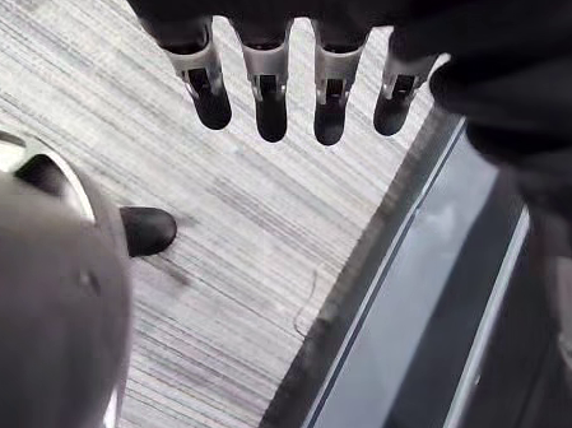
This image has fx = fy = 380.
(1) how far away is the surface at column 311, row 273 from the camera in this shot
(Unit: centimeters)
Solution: It's 64.3 centimeters away.
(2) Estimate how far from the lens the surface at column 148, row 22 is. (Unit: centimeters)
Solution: Roughly 9.5 centimeters.
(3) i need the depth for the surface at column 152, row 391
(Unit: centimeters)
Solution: Around 54.9 centimeters.
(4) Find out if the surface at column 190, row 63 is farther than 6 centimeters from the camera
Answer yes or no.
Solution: yes
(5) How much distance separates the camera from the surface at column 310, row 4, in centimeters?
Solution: 8.1 centimeters from the camera.
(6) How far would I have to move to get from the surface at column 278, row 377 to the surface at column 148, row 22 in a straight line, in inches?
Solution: I get 23.3 inches.
